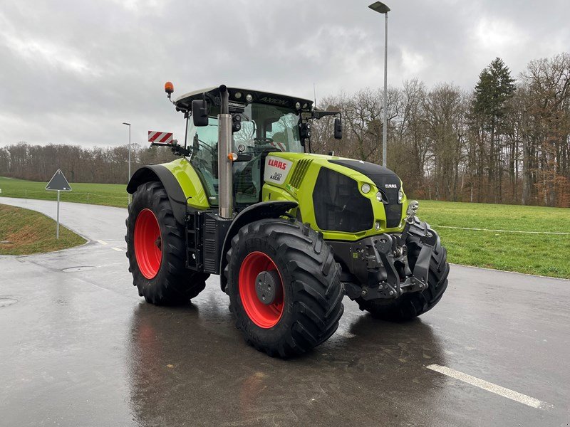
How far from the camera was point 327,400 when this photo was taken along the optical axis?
3250 mm

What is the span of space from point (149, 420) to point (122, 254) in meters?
8.16

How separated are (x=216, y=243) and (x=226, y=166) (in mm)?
877

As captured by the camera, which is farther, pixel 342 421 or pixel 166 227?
pixel 166 227

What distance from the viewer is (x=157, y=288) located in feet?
18.9

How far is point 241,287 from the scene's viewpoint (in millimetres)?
4441

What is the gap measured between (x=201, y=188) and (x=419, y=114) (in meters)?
43.6

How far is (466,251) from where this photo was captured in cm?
1130

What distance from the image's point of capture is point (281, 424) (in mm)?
2918

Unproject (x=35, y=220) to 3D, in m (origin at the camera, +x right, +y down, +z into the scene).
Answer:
(-11.77, 0.32, 20.89)

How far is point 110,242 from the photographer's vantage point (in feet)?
42.1

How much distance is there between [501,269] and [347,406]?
7.27 m

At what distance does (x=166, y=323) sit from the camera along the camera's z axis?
5160 mm

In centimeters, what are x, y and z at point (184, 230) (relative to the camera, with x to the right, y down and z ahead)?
(-128, 22, 562)

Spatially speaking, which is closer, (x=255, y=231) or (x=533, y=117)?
(x=255, y=231)

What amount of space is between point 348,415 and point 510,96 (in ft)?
161

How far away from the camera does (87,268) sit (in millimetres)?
8695

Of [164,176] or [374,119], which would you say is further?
[374,119]

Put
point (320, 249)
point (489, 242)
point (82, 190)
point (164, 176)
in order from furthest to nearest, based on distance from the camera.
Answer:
point (82, 190)
point (489, 242)
point (164, 176)
point (320, 249)

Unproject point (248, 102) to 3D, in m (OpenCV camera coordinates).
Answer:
(-0.43, -1.31, 5.23)

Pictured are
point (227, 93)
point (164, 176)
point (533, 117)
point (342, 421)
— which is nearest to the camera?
point (342, 421)

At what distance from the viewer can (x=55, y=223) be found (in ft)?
60.2

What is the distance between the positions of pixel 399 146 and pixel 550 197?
46.0 ft
